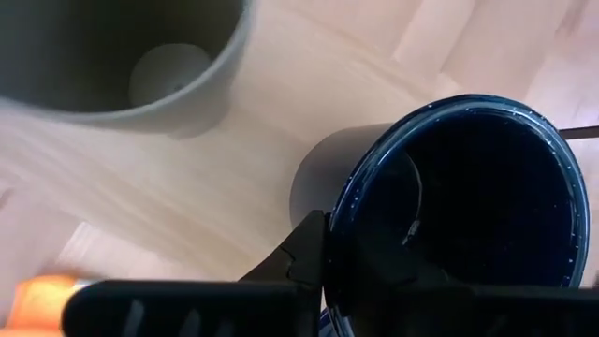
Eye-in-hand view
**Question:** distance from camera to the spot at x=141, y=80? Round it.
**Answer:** 18 cm.

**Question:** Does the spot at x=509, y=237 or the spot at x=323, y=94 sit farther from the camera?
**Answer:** The spot at x=323, y=94.

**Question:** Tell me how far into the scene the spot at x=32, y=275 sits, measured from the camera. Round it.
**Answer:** 21 cm.

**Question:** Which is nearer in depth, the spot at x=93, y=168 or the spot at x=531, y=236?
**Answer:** The spot at x=531, y=236.

